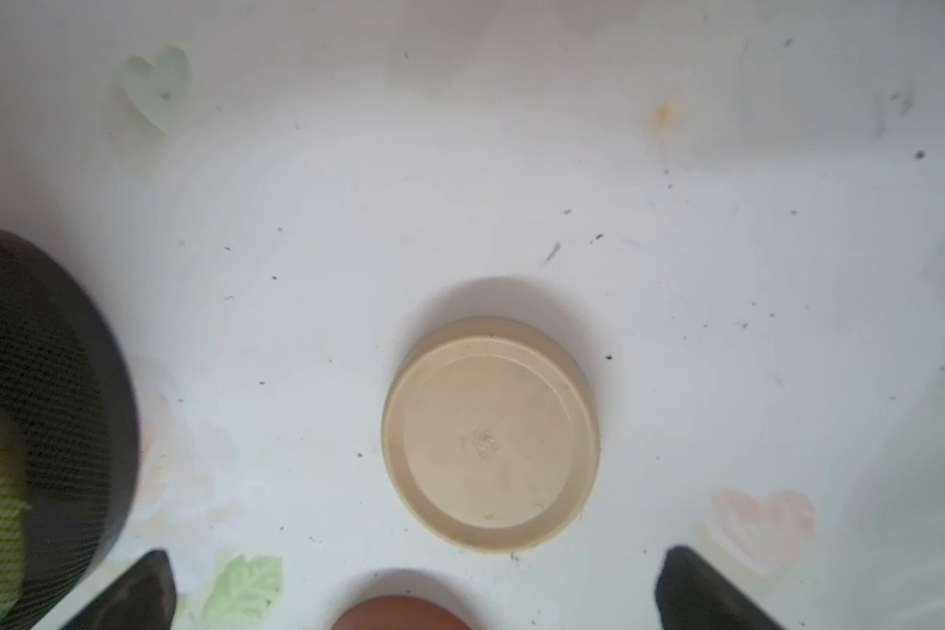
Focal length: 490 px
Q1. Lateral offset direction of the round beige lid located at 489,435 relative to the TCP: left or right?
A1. Right, no doubt.

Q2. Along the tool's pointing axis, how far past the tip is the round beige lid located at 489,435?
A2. Around 8.3cm to go.

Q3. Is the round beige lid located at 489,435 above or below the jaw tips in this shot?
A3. In the shot, the round beige lid located at 489,435 is above the jaw tips.

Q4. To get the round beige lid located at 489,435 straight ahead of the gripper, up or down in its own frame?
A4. Shift down.

